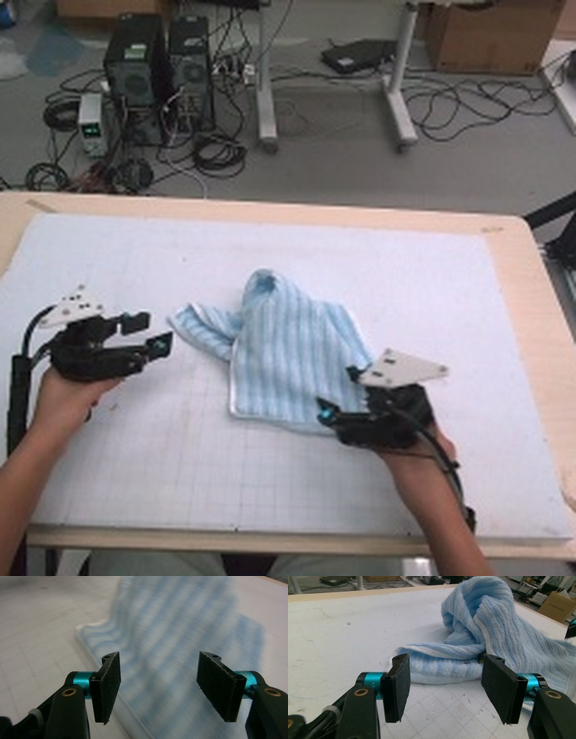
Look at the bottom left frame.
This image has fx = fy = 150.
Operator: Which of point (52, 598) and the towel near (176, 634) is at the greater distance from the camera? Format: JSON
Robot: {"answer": "point (52, 598)"}
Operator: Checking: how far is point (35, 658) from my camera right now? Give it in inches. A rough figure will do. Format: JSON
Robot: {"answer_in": 7}
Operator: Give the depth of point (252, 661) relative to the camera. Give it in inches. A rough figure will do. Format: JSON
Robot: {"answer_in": 7}
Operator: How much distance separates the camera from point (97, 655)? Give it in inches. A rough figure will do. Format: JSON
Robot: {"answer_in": 7}
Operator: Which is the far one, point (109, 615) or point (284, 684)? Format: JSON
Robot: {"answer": "point (109, 615)"}
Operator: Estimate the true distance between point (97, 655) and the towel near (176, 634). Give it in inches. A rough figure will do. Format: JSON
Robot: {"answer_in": 4}
